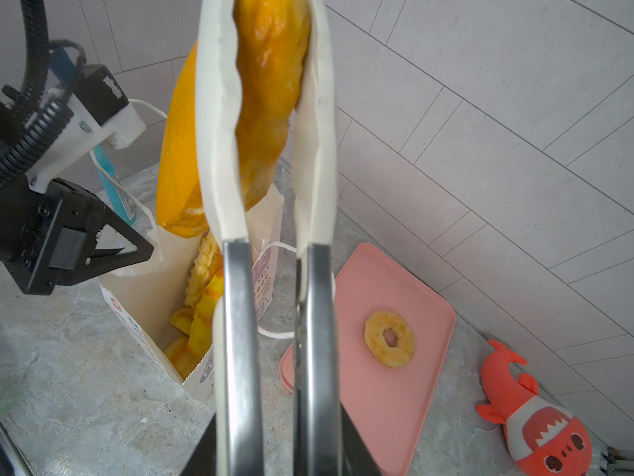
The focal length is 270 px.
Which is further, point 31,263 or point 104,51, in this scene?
point 104,51

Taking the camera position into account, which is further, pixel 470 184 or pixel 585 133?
pixel 470 184

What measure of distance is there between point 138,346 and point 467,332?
0.692 meters

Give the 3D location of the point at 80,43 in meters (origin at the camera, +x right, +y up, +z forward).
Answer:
(-0.406, 0.312, 0.425)

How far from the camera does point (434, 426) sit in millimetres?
515

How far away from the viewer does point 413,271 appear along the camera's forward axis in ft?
2.362

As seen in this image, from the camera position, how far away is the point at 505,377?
56.7cm

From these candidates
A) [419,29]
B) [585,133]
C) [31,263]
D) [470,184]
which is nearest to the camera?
[31,263]

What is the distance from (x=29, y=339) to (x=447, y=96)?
0.780 m

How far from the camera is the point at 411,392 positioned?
20.83 inches

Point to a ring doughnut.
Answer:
(389, 338)

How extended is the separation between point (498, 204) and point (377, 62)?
32.5cm

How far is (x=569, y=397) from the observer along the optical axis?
2.111ft

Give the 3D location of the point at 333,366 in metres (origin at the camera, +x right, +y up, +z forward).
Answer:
(0.003, -0.029, 0.063)

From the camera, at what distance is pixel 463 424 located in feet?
1.764

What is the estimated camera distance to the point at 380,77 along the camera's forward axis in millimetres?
542

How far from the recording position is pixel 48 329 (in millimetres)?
372

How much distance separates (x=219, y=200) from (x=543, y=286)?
67.3 cm
